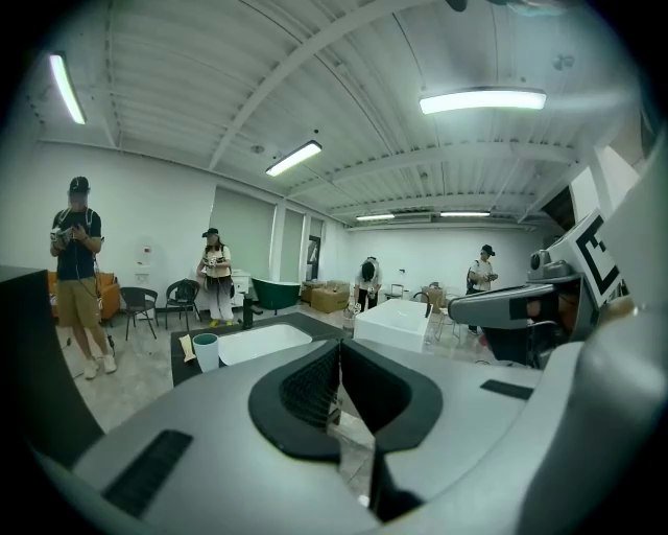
The surface at x=362, y=181 has a depth from the camera of 10.2 ft.
The surface at x=194, y=311 appears at a camera distance of 7.6 ft.
From the viewpoint of this photo, the surface at x=319, y=286 is 13.3 ft away.
In this image, the depth of the surface at x=268, y=132 is roughly 5.7 ft.
The surface at x=313, y=162 lies at roughly 8.4 ft from the camera.
The surface at x=412, y=262 has a depth from the camera of 16.3 ft.
